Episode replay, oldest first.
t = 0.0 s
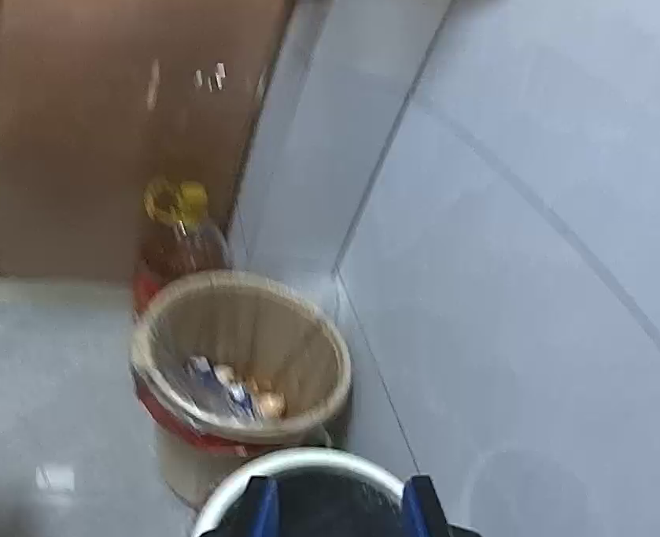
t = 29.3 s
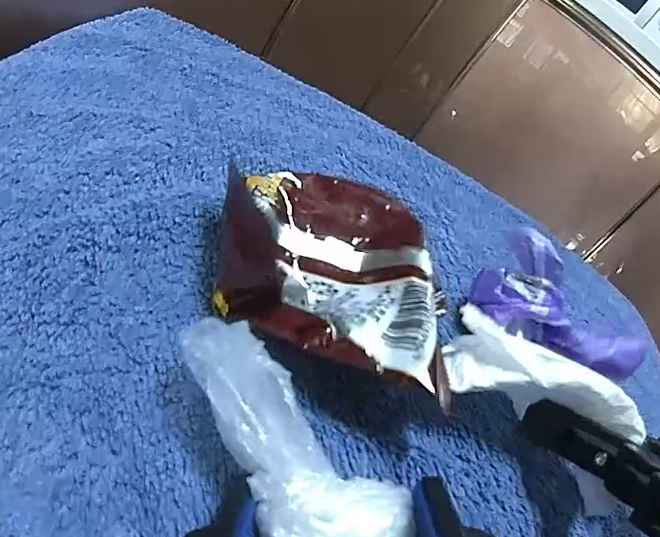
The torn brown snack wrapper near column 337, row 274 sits 16.7 cm from the camera.
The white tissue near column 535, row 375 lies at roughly 16.5 cm from the camera.
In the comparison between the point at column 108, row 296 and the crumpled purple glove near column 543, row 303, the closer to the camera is the point at column 108, row 296.
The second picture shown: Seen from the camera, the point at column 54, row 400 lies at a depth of 10.9 cm.
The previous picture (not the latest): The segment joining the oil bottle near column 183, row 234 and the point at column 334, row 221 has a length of 23.9 cm.
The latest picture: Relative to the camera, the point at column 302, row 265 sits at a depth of 16.5 cm.
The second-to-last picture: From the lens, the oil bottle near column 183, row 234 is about 74.1 cm away.
